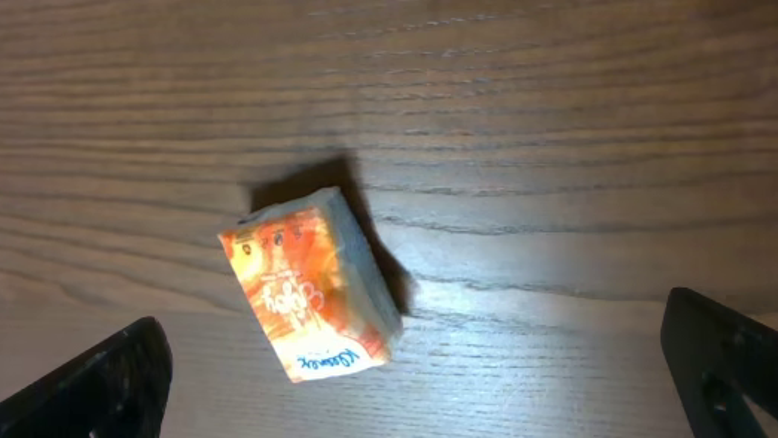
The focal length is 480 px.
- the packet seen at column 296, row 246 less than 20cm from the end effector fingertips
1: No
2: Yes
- 2
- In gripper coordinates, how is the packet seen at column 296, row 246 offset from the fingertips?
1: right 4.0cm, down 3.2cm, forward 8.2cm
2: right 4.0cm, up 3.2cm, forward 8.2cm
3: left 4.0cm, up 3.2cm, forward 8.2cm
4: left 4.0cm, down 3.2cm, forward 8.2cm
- 4
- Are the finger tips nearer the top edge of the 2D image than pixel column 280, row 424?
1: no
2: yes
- 2
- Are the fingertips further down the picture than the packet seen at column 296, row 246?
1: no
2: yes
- 2
